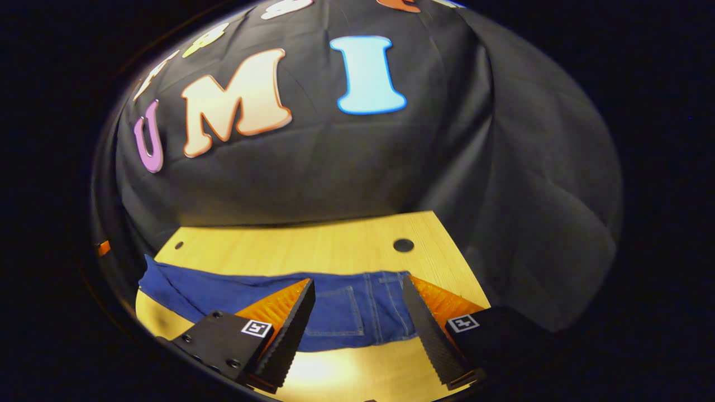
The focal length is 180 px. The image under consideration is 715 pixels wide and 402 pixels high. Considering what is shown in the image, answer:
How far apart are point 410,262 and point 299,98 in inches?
19.95

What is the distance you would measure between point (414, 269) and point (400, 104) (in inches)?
18.17

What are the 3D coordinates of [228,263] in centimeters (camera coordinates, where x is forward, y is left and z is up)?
(36.8, 36.0, -18.0)

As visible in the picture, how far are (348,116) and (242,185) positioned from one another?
35.5 cm

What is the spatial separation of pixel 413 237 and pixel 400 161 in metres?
0.24

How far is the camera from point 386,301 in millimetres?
282

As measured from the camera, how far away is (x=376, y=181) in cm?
49.0

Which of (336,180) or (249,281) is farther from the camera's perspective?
(336,180)

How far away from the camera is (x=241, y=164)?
38.1 centimetres

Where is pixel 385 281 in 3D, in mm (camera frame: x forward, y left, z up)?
(329, -53, -173)

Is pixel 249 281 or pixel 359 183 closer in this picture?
pixel 249 281

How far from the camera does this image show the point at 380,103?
14.81 inches

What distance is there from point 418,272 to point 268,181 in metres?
0.45

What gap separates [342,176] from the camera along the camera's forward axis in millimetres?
468

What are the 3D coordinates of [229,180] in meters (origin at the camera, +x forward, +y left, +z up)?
(0.401, 0.364, 0.081)

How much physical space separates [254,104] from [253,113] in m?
0.03

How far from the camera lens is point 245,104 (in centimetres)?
29.0

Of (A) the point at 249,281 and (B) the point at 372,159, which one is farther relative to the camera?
(B) the point at 372,159

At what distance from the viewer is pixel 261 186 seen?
43.7 centimetres

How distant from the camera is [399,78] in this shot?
33.1cm

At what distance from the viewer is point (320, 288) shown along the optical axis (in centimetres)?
31.8
